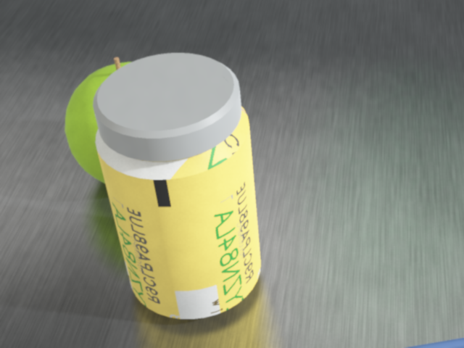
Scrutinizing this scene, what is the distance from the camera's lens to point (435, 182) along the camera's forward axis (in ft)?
1.352

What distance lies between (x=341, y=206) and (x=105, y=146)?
0.148 metres

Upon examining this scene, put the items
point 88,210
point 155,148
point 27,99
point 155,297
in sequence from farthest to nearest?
point 27,99, point 88,210, point 155,297, point 155,148

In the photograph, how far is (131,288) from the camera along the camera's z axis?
372 mm

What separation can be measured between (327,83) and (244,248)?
18.9cm

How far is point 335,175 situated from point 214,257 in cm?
12.2

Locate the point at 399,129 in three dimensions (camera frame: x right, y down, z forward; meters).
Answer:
(0.099, -0.026, 0.450)

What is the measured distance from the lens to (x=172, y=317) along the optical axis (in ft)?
1.167

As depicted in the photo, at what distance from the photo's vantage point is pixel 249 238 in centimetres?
33.7

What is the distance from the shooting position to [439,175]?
41.6 centimetres

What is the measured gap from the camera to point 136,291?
35.5cm

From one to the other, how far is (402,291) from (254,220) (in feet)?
0.260

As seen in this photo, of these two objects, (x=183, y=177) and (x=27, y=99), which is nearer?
(x=183, y=177)

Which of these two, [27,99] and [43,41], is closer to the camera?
[27,99]

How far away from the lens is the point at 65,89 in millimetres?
512

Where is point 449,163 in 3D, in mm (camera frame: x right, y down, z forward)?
(121, -6, 423)

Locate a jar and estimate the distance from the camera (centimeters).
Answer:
[180,183], 29.4 centimeters

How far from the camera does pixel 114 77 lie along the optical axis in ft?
1.029
